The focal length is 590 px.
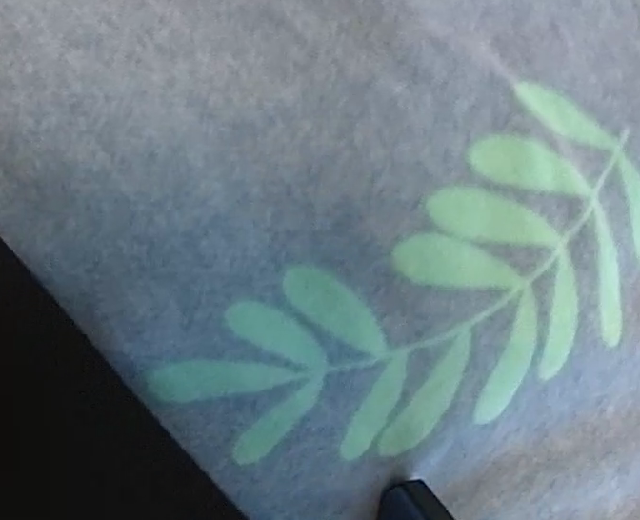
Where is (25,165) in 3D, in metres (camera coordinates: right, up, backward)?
(-0.045, 0.016, -0.082)

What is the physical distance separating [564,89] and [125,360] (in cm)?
9.2

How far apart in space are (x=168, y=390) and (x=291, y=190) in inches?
1.43

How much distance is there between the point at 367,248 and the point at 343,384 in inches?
0.85

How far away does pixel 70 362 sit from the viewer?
3.29 inches

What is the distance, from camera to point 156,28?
0.086m

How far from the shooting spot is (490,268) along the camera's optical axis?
0.096m

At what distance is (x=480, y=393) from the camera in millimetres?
96

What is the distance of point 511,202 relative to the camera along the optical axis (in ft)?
0.317

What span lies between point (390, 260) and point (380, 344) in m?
0.013

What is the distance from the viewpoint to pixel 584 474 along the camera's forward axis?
102mm

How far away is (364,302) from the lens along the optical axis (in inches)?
3.62

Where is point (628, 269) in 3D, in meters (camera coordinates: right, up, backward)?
(0.061, 0.000, -0.102)

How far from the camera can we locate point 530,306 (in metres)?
0.098

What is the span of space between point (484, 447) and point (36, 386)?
7.7cm

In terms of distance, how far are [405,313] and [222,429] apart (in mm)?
34

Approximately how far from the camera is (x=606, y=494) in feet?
0.339

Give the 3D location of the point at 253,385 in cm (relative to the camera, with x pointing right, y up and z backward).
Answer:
(-1.0, -1.9, -8.9)
